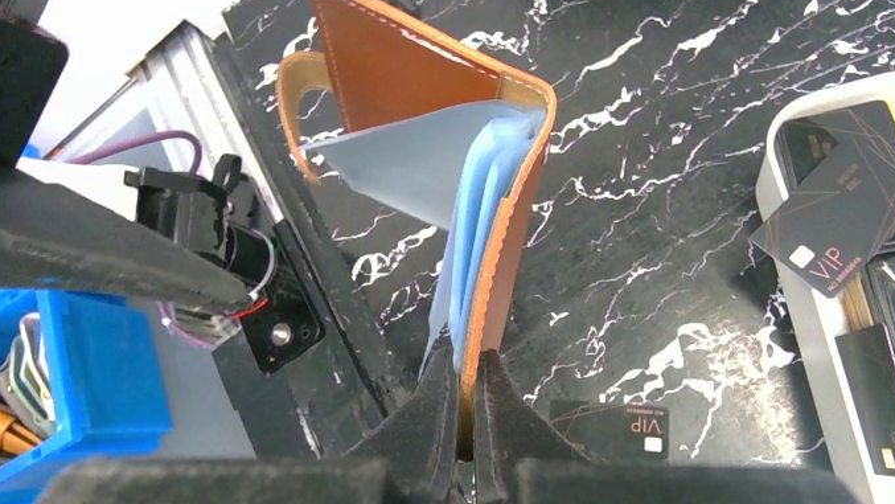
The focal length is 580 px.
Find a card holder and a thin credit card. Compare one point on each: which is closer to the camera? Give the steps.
Card holder: pixel (402, 76), depth ≈ 15.5 cm
Thin credit card: pixel (822, 234), depth ≈ 31.7 cm
Compare the depths: 15.5 < 31.7
Answer: card holder
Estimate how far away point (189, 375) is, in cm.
54.0
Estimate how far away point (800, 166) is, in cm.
33.6
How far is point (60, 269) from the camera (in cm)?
13.1
